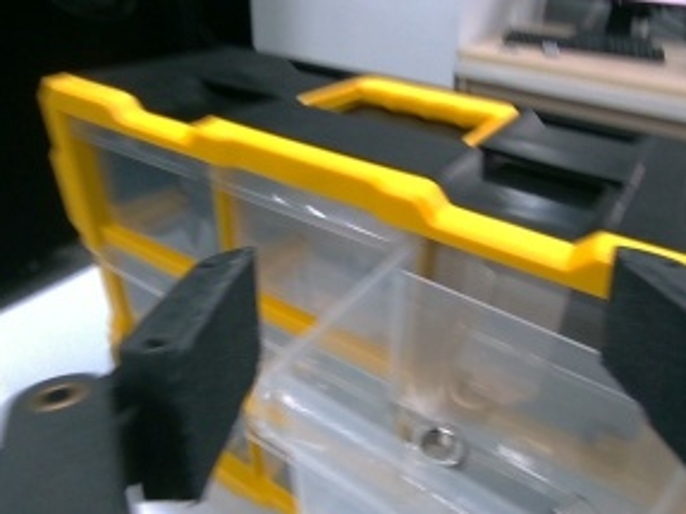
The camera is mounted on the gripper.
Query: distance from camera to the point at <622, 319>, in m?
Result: 0.090 m
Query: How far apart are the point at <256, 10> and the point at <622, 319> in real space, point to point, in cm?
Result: 172.5 cm
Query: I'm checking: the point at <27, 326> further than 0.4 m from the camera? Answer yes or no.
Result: yes
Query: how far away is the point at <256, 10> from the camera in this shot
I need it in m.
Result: 1.604 m
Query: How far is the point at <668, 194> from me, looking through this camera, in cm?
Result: 20.1 cm
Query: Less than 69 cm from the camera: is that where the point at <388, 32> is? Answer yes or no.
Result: no
